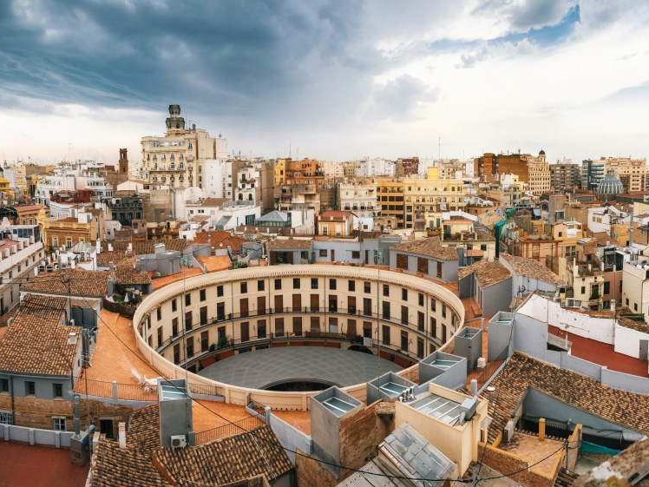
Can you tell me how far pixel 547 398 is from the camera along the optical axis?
67.2ft

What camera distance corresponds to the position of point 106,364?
26803 mm

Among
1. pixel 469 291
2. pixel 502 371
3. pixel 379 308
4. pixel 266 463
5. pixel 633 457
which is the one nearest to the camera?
pixel 633 457

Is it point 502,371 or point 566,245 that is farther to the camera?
point 566,245

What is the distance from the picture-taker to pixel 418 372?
23.9 meters

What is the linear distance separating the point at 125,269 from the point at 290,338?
13827 mm

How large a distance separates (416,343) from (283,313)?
1088cm

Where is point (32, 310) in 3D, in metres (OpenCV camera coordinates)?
(-13.02, 2.99, 26.65)

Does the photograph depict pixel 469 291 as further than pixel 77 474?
Yes

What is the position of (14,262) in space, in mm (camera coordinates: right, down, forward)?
(-22127, 1371, 42684)

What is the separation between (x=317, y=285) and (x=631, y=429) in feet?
97.8

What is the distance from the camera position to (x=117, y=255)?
154ft

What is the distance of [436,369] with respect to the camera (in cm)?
2141

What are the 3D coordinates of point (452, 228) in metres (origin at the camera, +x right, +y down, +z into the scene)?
(11.50, -1.32, 51.62)

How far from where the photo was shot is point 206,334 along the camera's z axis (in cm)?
4323

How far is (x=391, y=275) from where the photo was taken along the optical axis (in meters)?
43.4

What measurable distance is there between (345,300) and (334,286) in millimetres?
1416

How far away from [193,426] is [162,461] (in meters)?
2.41

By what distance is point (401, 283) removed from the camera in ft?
140

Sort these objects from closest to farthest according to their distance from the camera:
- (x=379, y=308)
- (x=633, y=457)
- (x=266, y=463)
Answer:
(x=633, y=457), (x=266, y=463), (x=379, y=308)

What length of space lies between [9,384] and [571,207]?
211 feet

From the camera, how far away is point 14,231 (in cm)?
5563

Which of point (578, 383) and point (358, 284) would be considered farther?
point (358, 284)
